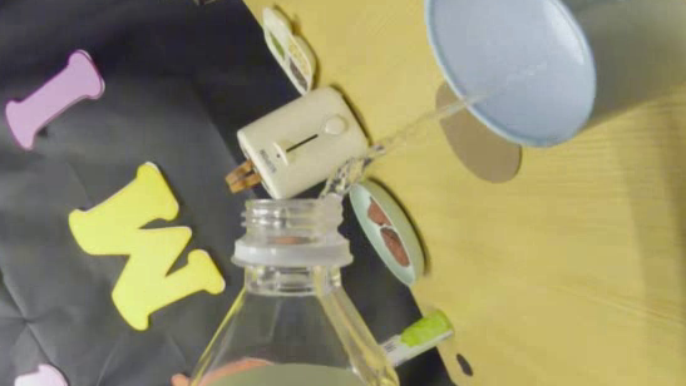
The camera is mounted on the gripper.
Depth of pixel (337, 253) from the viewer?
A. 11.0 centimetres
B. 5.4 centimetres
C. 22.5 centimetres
A.
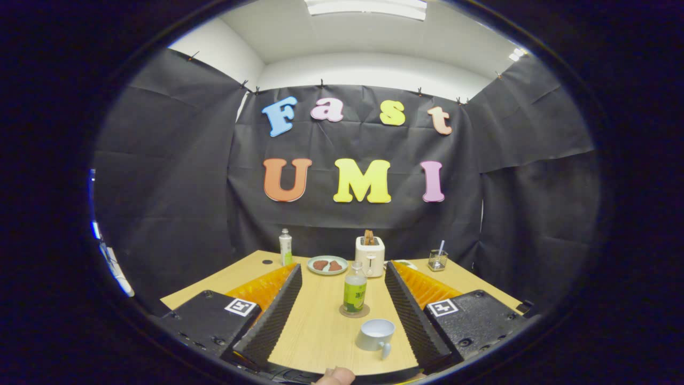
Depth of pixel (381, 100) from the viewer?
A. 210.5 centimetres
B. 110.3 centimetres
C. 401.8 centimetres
B.
